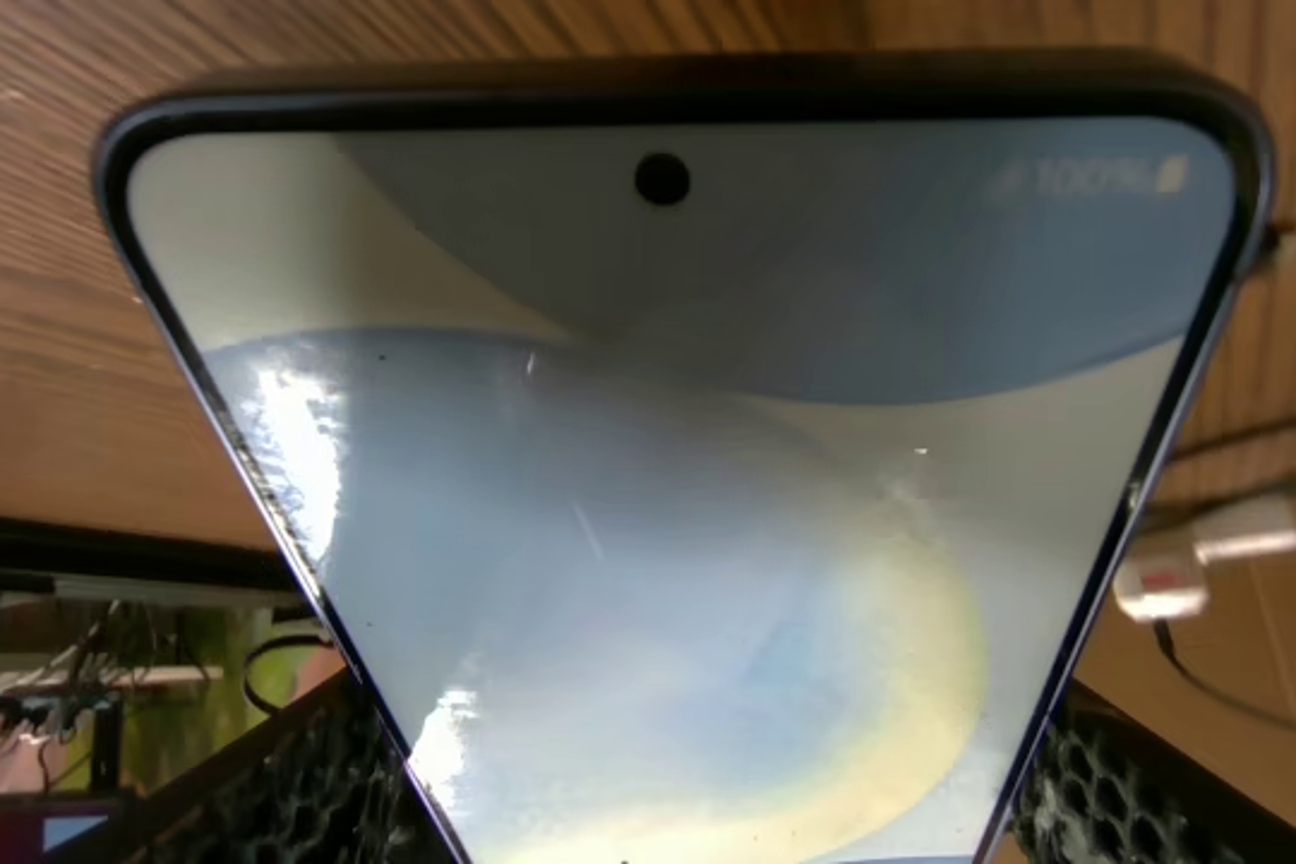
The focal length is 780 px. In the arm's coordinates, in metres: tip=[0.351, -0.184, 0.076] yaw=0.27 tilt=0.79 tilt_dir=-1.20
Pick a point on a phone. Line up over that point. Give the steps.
Phone: at (692, 349)
Going straight down, the gripper lands at: (716, 709)
Offset right in the picture ≈ 0.000 m
Offset up in the picture ≈ 0.048 m
Picture right, in the arm's axes = (cos(yaw), sin(yaw)) = (cos(0.27), sin(0.27)) = (0.964, 0.267)
Picture up, in the arm's axes = (-sin(yaw), cos(yaw)) = (-0.267, 0.964)
Move = offset right × picture right + offset up × picture up = 0.000 × (0.964, 0.267) + 0.048 × (-0.267, 0.964) = (-0.013, 0.046) m
Goal = tip + move = (0.351, -0.184) + (-0.013, 0.046) = (0.338, -0.138) m
Length of the move = √((-0.013)² + 0.046²) = 0.048 m
Lined up to begin with (within 0.02 m)? 0.048 ≥ 0.02, so no
